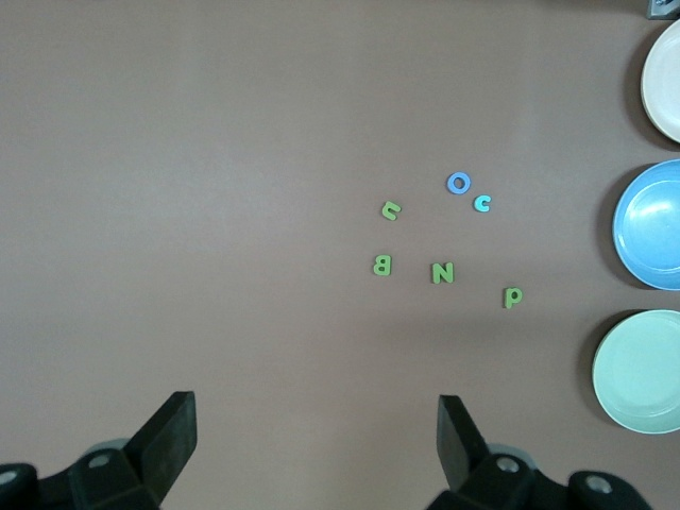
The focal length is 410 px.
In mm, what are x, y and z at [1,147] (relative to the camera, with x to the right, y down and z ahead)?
(-528, -174, 632)

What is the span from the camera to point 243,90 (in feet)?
2.055

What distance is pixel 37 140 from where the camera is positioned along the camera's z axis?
0.631 m

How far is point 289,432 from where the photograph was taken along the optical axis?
667 mm

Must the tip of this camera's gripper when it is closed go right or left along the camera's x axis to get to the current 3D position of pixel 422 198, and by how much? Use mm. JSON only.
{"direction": "right", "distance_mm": 133}

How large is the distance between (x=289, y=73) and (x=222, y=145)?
0.149 m

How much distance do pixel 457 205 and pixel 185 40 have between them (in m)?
0.486

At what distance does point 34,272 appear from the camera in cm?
64.7

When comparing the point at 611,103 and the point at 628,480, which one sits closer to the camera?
the point at 611,103

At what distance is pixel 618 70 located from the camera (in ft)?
2.053

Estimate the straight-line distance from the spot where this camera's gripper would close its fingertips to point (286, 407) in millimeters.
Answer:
536

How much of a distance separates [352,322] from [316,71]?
0.391 metres

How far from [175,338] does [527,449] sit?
59.9 cm

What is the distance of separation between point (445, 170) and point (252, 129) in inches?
11.98

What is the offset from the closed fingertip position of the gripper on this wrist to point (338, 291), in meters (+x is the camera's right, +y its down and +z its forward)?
(0.003, -0.012, 0.485)

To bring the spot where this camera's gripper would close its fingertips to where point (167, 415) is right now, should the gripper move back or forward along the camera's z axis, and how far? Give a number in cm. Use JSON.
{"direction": "back", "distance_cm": 3.5}

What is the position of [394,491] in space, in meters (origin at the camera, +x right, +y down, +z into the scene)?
(0.085, 0.382, 0.674)

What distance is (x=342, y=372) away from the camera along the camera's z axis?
660 millimetres

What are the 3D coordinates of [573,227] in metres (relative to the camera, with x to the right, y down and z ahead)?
(0.361, -0.050, 0.643)

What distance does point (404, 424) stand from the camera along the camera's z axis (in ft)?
2.186

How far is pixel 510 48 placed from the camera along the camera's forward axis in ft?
2.043

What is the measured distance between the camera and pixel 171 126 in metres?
0.630

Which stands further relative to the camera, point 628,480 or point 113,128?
point 628,480

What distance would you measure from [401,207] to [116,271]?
1.506ft
